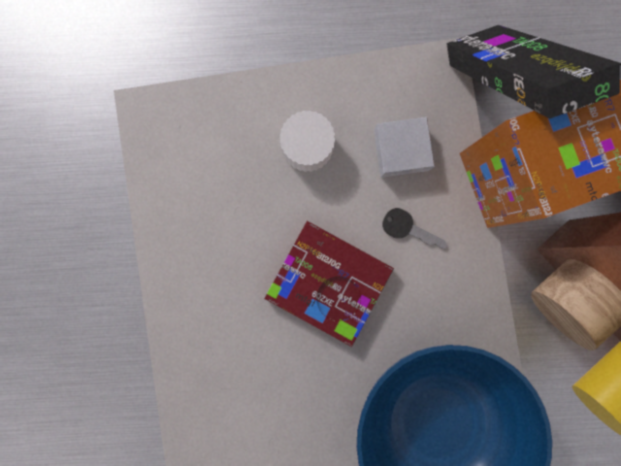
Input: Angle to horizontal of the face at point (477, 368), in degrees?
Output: About 52°.
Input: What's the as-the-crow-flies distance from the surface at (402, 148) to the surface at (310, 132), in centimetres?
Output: About 7 cm.
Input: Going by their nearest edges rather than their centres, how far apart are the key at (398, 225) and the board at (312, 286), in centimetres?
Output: About 2 cm.
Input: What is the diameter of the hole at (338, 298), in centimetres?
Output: About 3 cm.
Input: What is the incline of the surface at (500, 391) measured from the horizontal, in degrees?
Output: About 50°.
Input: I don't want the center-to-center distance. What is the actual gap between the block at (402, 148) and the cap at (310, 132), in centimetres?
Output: About 3 cm.
